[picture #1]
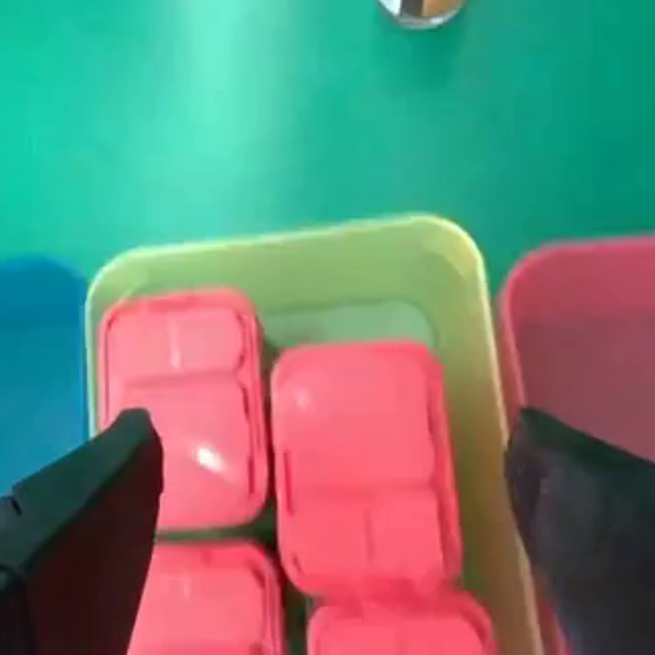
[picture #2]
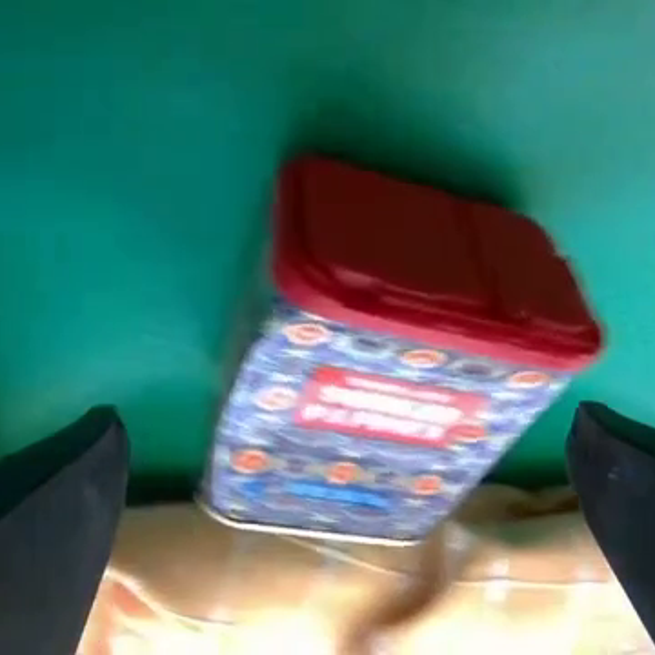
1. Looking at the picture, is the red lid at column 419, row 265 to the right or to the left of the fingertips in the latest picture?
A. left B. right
B. right
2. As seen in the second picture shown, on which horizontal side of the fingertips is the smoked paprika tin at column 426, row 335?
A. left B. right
B. right
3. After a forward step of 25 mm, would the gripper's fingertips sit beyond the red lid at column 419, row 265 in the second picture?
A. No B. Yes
B. Yes
